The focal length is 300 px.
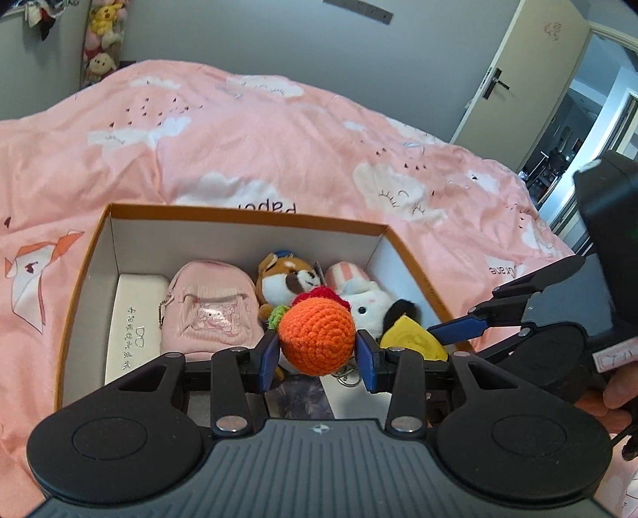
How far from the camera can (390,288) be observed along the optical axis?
0.329 meters

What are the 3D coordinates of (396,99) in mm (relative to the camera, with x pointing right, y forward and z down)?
(489, 1660, -1099)

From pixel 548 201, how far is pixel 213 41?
3553 millimetres

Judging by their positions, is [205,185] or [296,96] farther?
[296,96]

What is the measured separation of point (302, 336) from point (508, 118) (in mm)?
2323

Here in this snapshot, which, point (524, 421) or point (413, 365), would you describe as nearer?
point (524, 421)

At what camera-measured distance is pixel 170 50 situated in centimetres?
127.7

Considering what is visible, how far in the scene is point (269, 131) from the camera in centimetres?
43.7

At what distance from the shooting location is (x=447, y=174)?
2.656 ft

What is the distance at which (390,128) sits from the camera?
90.1 centimetres

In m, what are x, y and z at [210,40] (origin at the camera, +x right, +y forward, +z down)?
(-0.652, 1.290, -1.356)

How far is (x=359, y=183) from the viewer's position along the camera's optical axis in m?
0.515

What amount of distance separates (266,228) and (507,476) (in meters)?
0.271

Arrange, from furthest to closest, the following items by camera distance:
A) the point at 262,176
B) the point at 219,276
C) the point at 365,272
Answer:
the point at 262,176 → the point at 365,272 → the point at 219,276

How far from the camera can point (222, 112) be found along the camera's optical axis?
442mm

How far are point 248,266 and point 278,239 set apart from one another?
0.146 feet

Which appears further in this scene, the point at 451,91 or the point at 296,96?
the point at 451,91

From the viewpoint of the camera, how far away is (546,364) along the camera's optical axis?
9.6 cm

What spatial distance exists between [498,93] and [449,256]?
6.166ft

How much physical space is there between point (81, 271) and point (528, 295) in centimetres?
29.7

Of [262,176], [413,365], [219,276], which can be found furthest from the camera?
[262,176]

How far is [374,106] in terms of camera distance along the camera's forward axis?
1.694 m

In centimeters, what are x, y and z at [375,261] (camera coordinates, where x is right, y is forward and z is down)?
(6.6, 35.6, -0.9)
